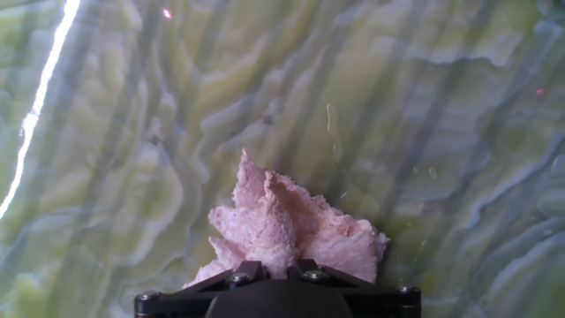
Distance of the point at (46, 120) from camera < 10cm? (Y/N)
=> N.
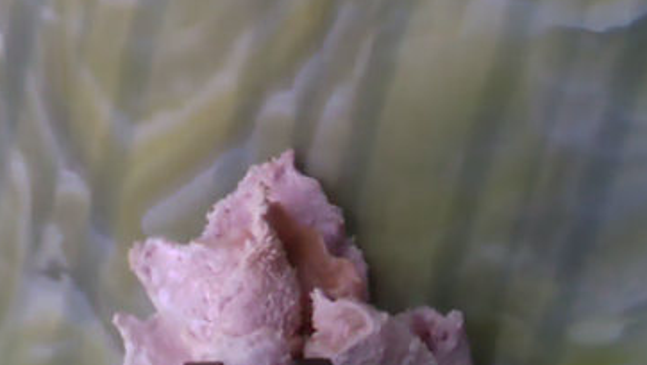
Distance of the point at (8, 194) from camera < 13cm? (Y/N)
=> N.
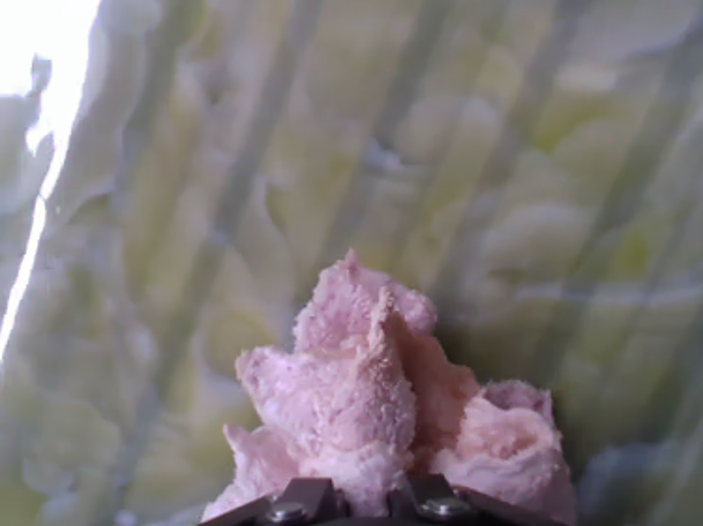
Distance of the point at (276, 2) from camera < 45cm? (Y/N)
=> Y.
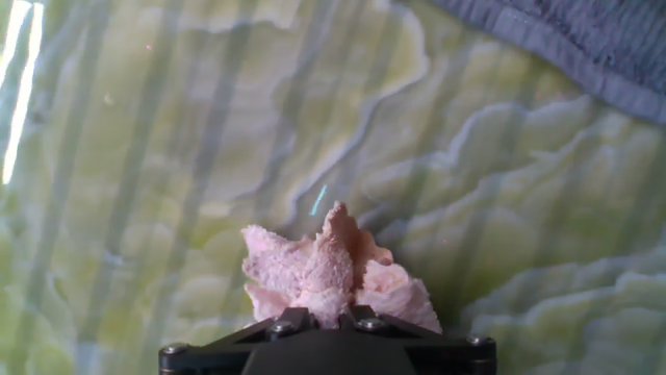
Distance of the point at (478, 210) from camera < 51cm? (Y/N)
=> Y.
